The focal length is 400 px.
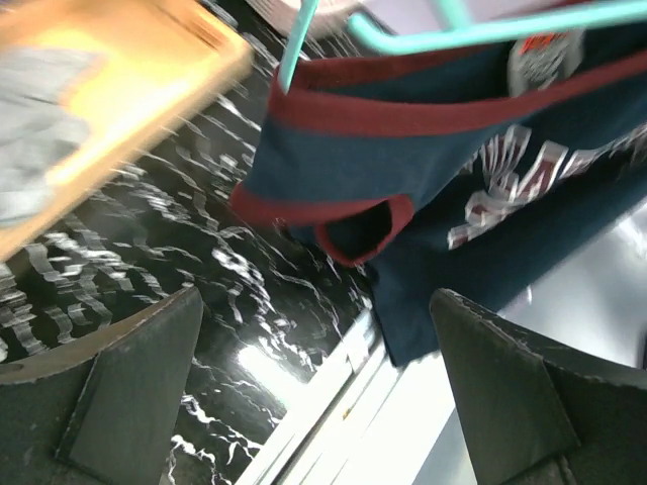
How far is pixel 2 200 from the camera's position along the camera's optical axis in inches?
15.54

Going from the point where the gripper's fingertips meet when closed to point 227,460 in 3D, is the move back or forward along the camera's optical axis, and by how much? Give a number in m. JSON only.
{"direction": "forward", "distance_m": 0.286}

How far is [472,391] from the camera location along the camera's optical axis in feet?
0.370

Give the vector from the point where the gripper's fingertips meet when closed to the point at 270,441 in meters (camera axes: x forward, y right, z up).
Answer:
(0.305, -0.061, -0.207)

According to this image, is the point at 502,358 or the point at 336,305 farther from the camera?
the point at 336,305

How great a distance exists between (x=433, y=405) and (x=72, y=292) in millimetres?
470

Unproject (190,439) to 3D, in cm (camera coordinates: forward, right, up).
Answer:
(43.2, -14.9, -21.4)

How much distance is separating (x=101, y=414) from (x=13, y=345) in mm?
450

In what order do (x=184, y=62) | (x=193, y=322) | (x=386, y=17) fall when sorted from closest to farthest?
(x=193, y=322) → (x=184, y=62) → (x=386, y=17)

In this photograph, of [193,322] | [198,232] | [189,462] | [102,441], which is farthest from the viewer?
[198,232]

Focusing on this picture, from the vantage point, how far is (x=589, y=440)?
6.5cm

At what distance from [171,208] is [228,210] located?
75mm

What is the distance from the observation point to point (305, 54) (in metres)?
0.684

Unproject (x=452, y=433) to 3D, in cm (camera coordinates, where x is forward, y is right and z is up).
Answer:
(51.5, 16.8, -24.8)

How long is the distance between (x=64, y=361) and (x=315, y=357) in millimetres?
444

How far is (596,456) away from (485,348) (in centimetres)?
4.0

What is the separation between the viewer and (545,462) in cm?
7.7

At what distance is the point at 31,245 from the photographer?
0.457 m

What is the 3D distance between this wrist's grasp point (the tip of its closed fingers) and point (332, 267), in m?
0.404

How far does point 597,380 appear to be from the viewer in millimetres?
64

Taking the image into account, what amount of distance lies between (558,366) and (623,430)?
0.019 m

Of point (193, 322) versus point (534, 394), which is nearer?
point (534, 394)

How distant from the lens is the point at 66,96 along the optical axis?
0.528 m

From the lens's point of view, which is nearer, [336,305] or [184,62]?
[336,305]

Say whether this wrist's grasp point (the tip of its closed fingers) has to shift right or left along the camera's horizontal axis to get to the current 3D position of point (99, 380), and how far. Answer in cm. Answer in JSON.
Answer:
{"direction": "left", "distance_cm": 4.3}

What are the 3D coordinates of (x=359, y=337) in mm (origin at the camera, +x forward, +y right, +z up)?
(530, 46, -123)

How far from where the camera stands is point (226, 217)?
0.537 m
